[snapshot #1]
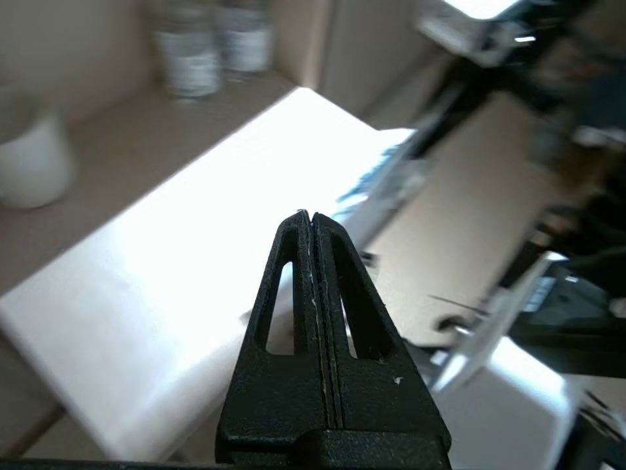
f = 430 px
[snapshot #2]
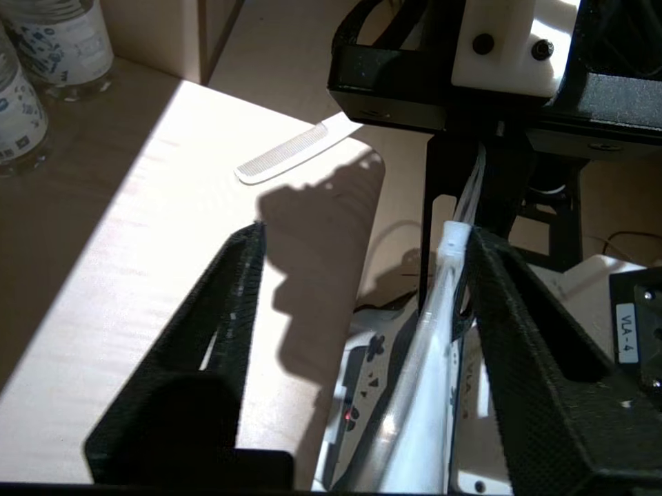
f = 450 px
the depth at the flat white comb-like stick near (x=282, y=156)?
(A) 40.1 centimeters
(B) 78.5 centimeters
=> A
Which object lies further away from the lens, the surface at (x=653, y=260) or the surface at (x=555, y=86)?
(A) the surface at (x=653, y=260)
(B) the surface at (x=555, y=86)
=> A
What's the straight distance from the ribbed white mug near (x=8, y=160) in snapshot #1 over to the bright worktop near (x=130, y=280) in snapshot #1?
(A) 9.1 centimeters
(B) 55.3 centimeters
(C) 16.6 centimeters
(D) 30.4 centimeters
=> C
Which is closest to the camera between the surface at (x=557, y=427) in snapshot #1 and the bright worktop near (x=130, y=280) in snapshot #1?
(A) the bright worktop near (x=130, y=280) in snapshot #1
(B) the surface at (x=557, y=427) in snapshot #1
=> B
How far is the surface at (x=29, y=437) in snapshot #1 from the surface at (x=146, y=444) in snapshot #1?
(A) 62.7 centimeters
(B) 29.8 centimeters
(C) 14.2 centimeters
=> A
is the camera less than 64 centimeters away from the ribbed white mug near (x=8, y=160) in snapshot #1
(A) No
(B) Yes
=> B
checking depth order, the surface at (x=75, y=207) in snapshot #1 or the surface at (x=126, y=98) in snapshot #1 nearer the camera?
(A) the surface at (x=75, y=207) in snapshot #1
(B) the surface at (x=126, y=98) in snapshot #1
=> A
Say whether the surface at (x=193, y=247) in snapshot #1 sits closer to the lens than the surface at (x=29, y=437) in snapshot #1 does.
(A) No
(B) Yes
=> B
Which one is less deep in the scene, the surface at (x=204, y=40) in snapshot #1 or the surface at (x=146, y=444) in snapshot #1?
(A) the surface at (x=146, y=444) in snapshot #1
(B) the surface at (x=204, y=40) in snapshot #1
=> A
